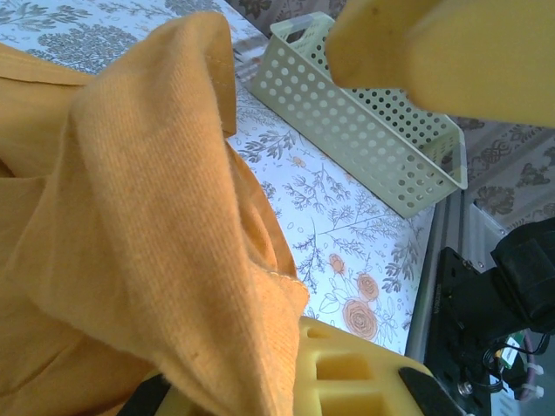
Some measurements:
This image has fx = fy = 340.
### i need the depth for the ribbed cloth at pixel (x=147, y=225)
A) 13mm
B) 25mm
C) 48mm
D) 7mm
C

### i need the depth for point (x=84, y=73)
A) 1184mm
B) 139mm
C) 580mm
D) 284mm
D

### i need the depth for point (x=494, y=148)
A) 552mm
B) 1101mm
A

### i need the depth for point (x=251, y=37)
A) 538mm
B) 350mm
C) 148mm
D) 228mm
A

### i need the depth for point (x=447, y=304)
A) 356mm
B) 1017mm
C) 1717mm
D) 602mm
A

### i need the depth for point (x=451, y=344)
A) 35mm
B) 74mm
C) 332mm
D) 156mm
C

